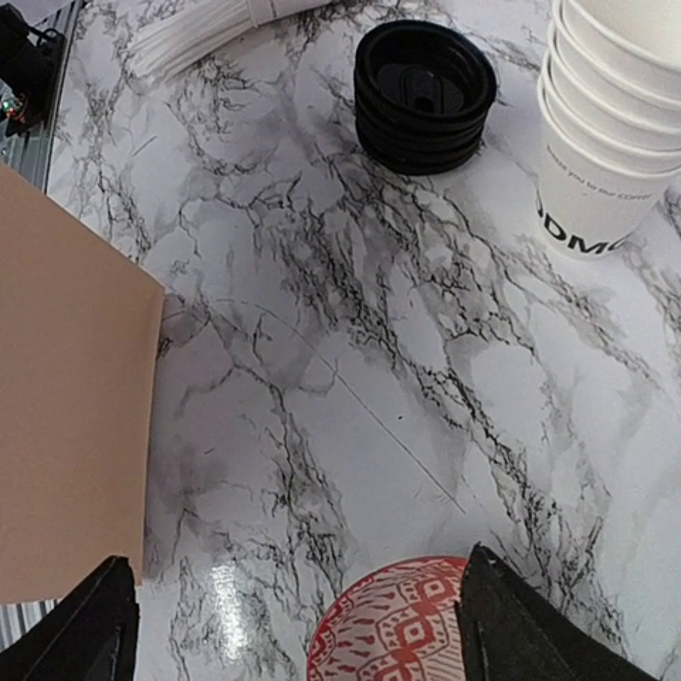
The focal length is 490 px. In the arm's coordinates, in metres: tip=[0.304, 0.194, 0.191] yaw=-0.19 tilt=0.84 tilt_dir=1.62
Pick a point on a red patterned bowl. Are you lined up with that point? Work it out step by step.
Red patterned bowl: pixel (392, 630)
Going straight down, the gripper lands at: (378, 537)
Gap right in the picture ≈ 0.008 m
Gap up in the picture ≈ -0.052 m
Picture right, in the arm's axes = (cos(yaw), sin(yaw)) = (cos(-0.19), sin(-0.19)) = (0.982, -0.189)
Picture up, in the arm's axes = (-sin(yaw), cos(yaw)) = (0.189, 0.982)
Move = gap right × picture right + gap up × picture up = 0.008 × (0.982, -0.189) + (-0.052) × (0.189, 0.982) = (-0.002, -0.053) m
New position = tip + move = (0.304, 0.194) + (-0.002, -0.053) = (0.302, 0.141) m
Length of the move = √((-0.002)² + (-0.053)²) = 0.053 m
Lined up (within 0.02 m)? 0.053 ≥ 0.02, so no
